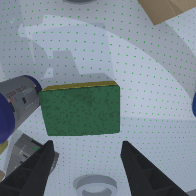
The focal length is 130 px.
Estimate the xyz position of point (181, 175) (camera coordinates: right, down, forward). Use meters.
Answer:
(0.272, 0.245, 0.302)

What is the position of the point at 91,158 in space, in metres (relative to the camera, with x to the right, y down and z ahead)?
(-0.013, 0.128, 0.254)

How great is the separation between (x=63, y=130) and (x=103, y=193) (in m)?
0.253

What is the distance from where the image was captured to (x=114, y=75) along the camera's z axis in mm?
203

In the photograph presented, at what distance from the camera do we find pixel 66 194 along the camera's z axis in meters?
0.300

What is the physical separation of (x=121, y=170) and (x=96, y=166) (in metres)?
0.063

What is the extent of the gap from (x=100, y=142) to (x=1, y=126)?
18.2cm

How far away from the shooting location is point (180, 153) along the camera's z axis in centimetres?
26.7

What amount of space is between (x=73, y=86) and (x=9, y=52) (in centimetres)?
13.7

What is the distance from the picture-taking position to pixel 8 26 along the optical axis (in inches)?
6.54

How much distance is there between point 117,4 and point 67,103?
0.564 feet

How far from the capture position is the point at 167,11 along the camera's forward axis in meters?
0.124

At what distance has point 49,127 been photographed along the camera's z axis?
183 mm

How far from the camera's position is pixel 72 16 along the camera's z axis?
171mm

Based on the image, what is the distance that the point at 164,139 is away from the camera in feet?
0.811

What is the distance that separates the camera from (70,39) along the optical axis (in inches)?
7.20

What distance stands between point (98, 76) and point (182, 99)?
0.173 meters

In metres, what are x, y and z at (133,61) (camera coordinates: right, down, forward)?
(0.058, -0.059, 0.197)
